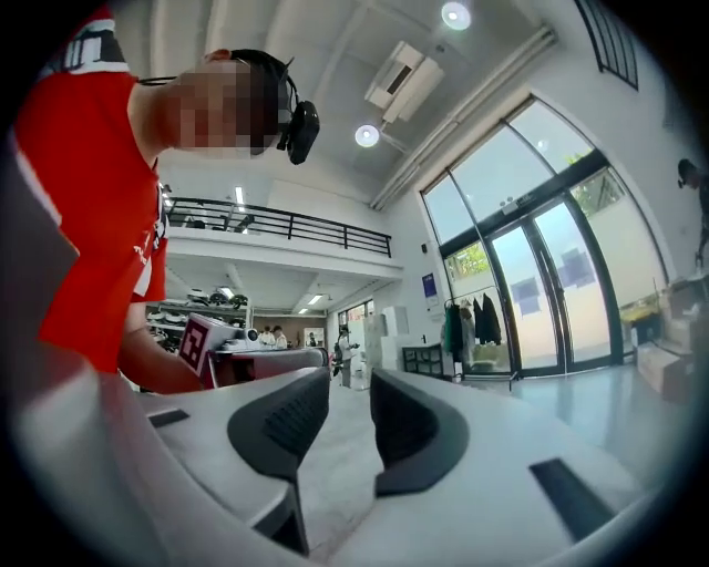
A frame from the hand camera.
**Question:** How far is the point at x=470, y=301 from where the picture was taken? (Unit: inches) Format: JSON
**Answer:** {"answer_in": 86.2}

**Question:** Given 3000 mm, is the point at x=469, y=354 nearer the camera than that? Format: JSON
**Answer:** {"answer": true}

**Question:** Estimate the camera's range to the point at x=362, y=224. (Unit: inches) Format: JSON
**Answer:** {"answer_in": 147.2}

